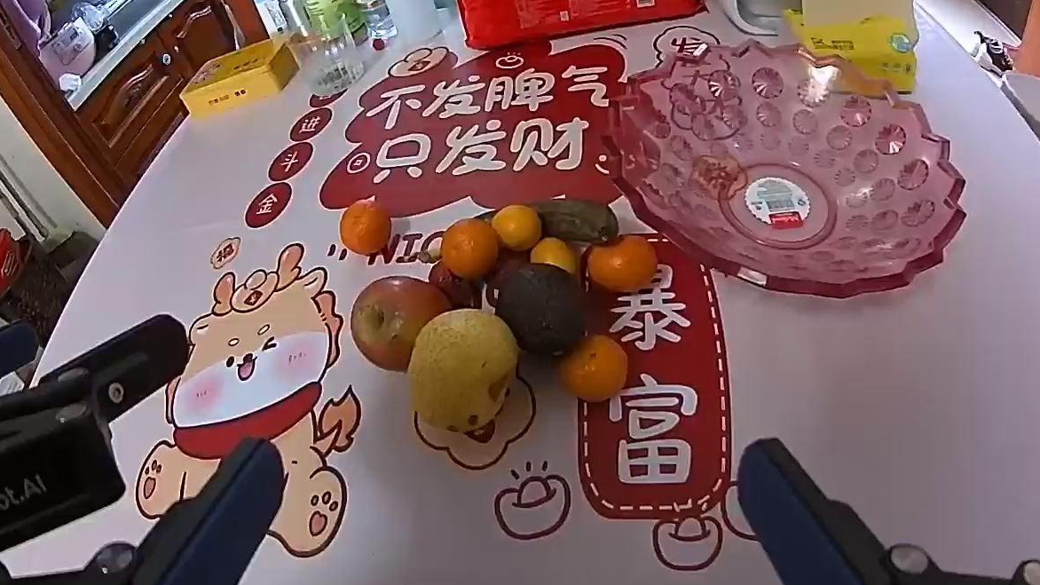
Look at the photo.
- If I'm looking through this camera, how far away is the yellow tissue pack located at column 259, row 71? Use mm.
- 658 mm
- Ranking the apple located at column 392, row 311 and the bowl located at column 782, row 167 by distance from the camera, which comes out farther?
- the bowl
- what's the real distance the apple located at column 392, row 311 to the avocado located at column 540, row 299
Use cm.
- 9 cm
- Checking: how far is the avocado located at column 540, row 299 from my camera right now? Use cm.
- 31 cm
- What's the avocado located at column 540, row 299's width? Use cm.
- 5 cm
